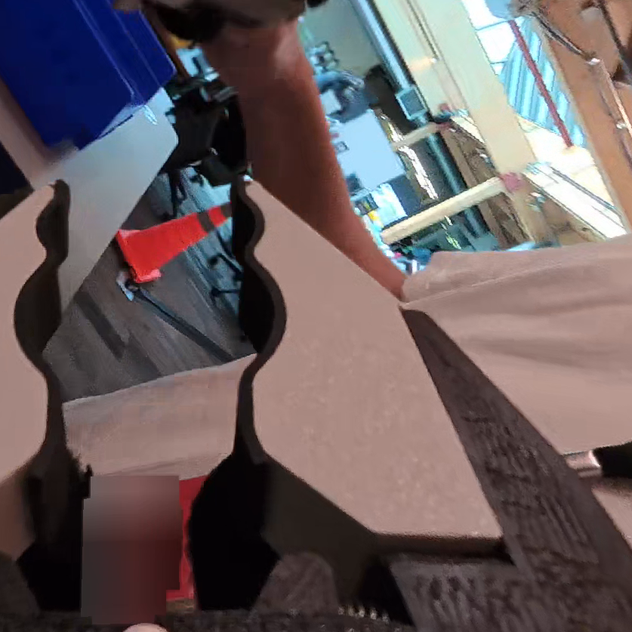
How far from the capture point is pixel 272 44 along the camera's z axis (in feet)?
1.178

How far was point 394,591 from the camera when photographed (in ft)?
0.226

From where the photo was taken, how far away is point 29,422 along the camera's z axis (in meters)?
0.071

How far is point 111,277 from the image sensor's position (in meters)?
2.758

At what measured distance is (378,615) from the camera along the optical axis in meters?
0.073

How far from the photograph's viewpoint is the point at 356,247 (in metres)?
0.471
